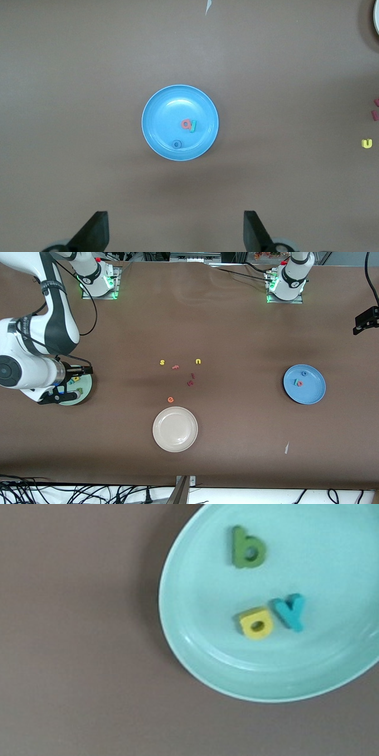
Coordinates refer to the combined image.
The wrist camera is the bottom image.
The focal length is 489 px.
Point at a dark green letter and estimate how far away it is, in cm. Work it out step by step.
Position in the image: (247, 548)
Opposite edges: (232, 547), (265, 547)
Apparent size = 265 − 232 = 33 px
Real size ≈ 2.5 cm
Distance = focal length × real size / apparent size = 489 × 2.5 / 33 = 37.0 cm
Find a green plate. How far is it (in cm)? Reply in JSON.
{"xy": [371, 512], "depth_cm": 35.1}
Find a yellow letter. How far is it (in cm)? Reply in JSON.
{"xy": [258, 625], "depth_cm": 40.2}
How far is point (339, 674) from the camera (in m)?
0.404
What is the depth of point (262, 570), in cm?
37.9
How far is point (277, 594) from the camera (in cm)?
38.9
